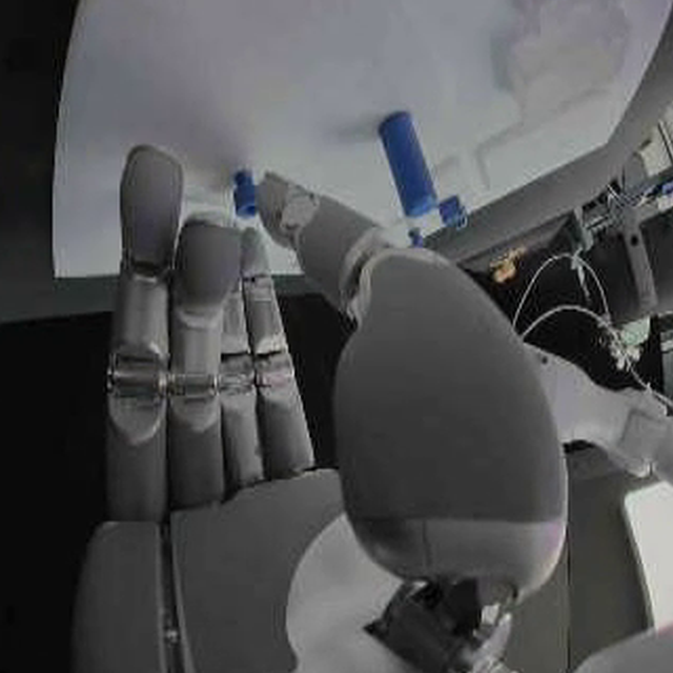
As far as I can tell, the spot at pixel (516, 146) is 18.1 centimetres from the camera.
The depth gap between the spot at pixel (333, 26) and the farther spot at pixel (467, 129) is 8.2 centimetres.
Of the spot at pixel (470, 110) and the spot at pixel (160, 85), the one sitting further away is the spot at pixel (470, 110).
From where the picture was taken, the spot at pixel (556, 202) is about 44.2 centimetres away.
A straight line from the spot at pixel (160, 85) to the spot at pixel (190, 120) would be 1.9 centimetres long.
Relative to the camera, the spot at pixel (190, 120) sits at a depth of 8.3 centimetres.
Going straight from the spot at pixel (516, 146) to the spot at pixel (556, 202) covers 40.1 centimetres.
